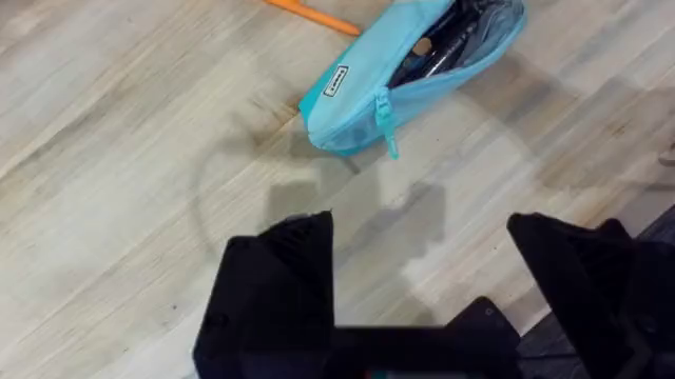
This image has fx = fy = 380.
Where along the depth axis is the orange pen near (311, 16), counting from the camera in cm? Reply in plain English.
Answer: Maybe 39.8 centimeters.
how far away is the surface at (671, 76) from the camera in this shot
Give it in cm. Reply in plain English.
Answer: About 44.3 centimeters.
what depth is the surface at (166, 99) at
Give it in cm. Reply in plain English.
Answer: It's roughly 39.5 centimeters from the lens.
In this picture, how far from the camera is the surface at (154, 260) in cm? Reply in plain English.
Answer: The surface at (154, 260) sits about 40.4 centimeters away.
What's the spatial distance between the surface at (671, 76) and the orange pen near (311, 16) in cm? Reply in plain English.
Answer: Straight line: 41.7 centimeters.
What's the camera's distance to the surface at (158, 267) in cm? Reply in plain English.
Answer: The surface at (158, 267) sits about 40.4 centimeters away.
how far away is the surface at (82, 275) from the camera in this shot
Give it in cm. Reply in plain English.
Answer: Close to 39.8 centimeters.
